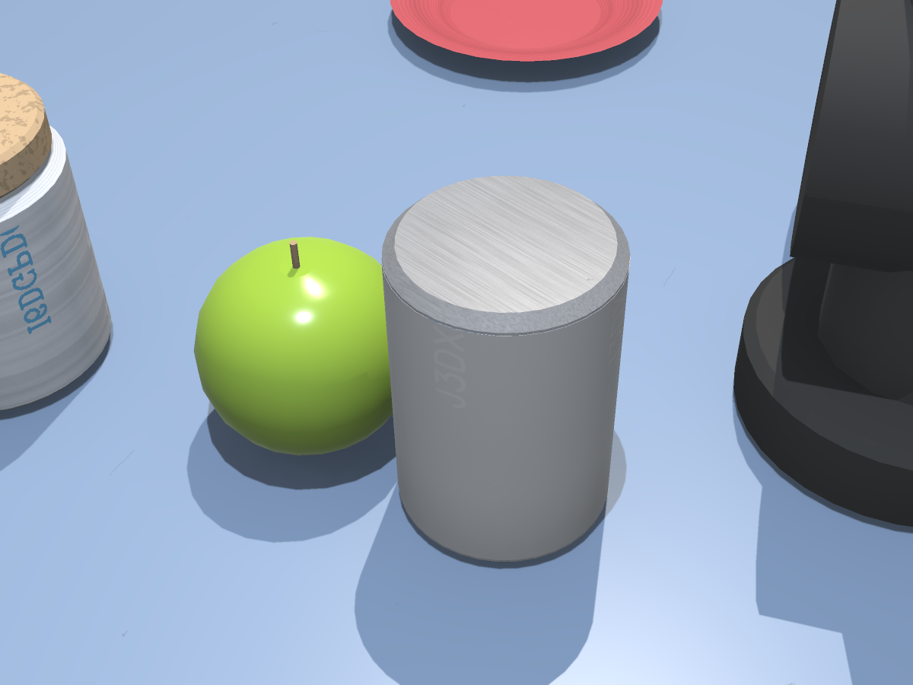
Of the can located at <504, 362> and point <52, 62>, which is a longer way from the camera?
point <52, 62>

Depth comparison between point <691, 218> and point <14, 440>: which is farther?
point <691, 218>

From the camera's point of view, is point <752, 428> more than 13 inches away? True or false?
true

